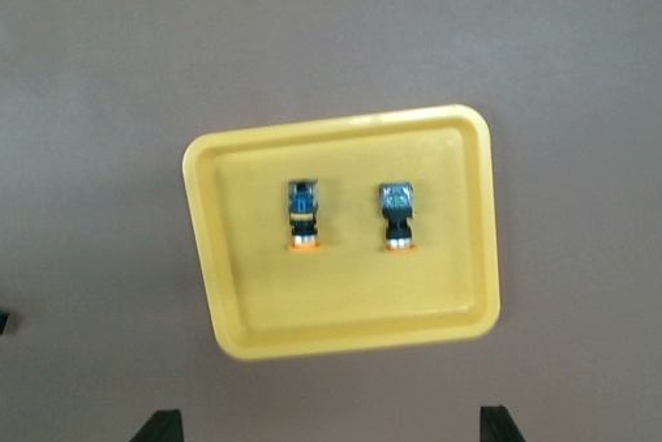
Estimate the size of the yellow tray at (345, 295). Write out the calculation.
Real span: about 33.2 cm
Opposite edges: (198, 251), (493, 217)
Apparent span = sqrt((493 - 198)^2 + (251 - 217)^2) = 297 px
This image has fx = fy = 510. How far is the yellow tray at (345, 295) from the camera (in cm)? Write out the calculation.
Distance from the camera = focal length * real span / apparent span = 510 * 33.2 / 297 = 57.0 cm
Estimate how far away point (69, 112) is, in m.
0.56
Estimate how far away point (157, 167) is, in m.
0.58
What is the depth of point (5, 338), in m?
0.63
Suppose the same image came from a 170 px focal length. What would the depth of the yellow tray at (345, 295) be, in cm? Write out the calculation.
Distance from the camera = focal length * real span / apparent span = 170 * 33.2 / 297 = 19.0 cm
